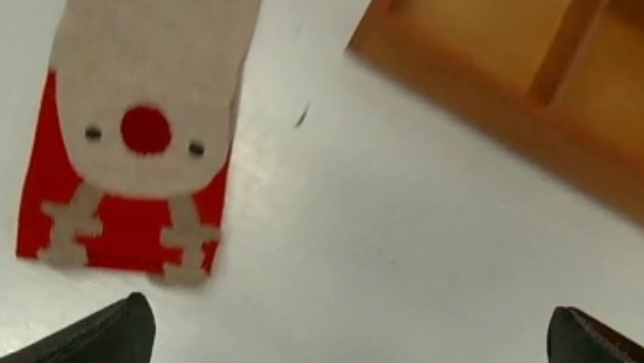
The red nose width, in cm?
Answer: It measures about 2.1 cm.
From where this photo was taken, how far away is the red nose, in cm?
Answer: It's about 29.9 cm away.
